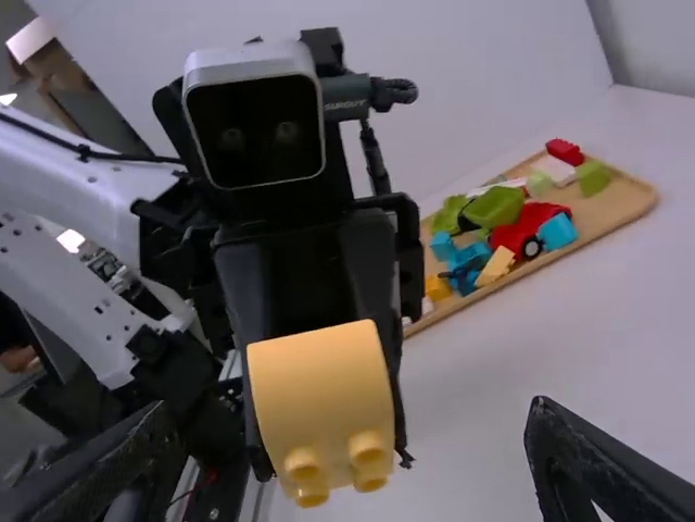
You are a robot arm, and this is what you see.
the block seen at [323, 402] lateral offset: 0.3 in left
